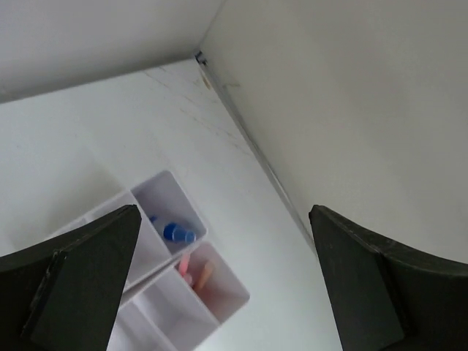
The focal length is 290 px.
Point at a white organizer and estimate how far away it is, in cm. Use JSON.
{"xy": [163, 316], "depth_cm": 40.0}
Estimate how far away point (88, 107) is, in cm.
44.6
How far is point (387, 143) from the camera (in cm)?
44.5
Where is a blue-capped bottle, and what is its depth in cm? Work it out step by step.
Pixel: (172, 232)
Endpoints: (167, 239), (175, 223)
Apparent size = sqrt((175 - 167)^2 + (239 - 223)^2) = 18 px
True size: about 2.1 cm
Depth = focal length * true size / apparent size = 290 * 2.1 / 18 = 33.8 cm
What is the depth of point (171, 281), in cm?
35.6
